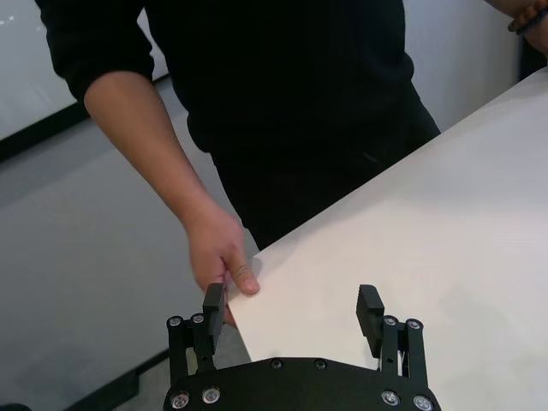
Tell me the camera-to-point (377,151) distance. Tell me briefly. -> Around 494 mm.
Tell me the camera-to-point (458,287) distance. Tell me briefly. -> Around 257 mm.
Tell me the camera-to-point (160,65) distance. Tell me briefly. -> Around 1069 mm.
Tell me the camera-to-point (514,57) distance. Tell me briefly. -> Around 1513 mm.
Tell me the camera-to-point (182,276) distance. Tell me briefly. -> Around 1378 mm.
